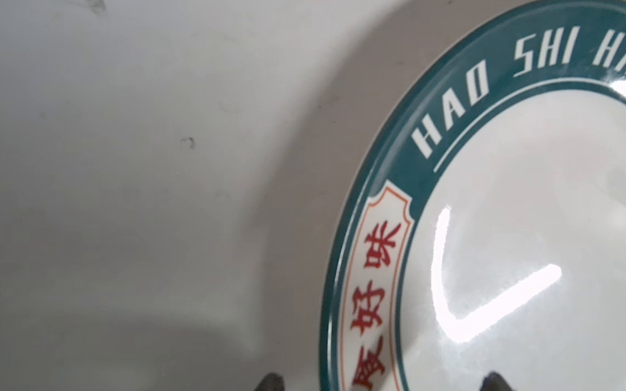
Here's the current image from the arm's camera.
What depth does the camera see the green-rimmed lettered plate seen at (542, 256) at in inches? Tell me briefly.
Approximately 4.8 inches.
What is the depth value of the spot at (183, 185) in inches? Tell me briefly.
Roughly 4.0 inches.
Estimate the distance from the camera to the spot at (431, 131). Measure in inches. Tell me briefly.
3.9 inches from the camera.
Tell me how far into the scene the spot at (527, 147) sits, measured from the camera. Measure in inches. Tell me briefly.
It's 4.6 inches away.
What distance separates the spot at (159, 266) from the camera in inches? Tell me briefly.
It's roughly 4.1 inches from the lens.
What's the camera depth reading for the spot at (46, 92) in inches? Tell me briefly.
That's 3.7 inches.
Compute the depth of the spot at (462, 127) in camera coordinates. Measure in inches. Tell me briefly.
Somewhere near 4.1 inches.
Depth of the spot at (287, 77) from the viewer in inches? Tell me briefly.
I'd say 4.0 inches.
